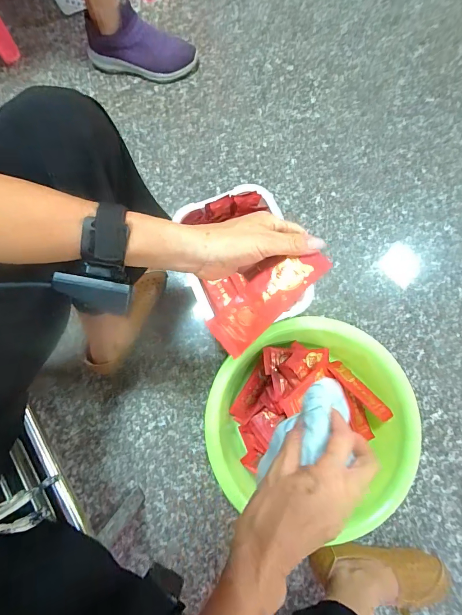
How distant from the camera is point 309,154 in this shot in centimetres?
71.7

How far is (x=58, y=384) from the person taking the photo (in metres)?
0.638

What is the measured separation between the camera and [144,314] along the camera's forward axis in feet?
2.021

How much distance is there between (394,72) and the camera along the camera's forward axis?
741 mm

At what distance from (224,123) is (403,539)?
88.9 cm

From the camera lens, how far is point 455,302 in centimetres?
65.3

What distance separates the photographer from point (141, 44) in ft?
2.278

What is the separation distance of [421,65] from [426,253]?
17.51 inches

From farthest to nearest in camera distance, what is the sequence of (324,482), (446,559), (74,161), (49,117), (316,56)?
(316,56), (446,559), (74,161), (49,117), (324,482)

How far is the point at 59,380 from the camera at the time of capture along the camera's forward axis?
639 millimetres

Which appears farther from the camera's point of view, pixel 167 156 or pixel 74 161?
pixel 167 156

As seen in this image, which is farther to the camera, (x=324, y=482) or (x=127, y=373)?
(x=127, y=373)

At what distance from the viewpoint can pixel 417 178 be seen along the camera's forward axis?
0.699m

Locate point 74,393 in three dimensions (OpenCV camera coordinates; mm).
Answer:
(-301, 165, 638)

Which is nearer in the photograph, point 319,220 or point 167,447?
point 167,447

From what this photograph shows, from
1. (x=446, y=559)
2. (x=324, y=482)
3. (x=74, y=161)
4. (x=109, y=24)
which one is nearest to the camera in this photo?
(x=324, y=482)

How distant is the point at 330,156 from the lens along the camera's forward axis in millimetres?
715

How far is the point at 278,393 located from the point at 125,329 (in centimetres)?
28.5

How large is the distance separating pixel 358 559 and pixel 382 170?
733 millimetres

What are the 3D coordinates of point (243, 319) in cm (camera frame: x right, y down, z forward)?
(1.3, 1.2, 32.9)

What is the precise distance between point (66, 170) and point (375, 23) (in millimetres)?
845

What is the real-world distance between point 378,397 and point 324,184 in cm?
44.7

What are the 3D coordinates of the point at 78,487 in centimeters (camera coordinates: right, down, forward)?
(-27.3, 32.2, 59.3)
